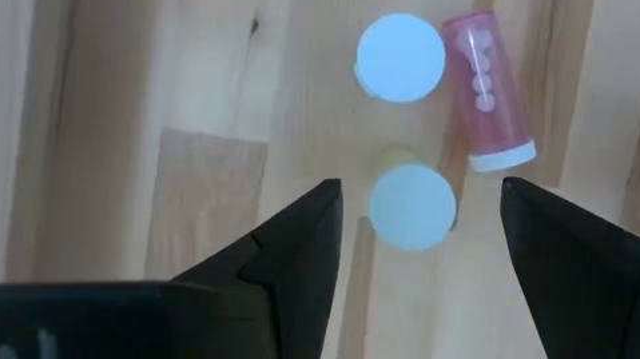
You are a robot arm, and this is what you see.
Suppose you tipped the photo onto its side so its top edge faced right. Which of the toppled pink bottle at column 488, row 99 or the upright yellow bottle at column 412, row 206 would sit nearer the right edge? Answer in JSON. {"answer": "the toppled pink bottle"}
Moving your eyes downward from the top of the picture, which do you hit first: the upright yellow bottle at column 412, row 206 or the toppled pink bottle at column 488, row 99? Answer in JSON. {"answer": "the toppled pink bottle"}
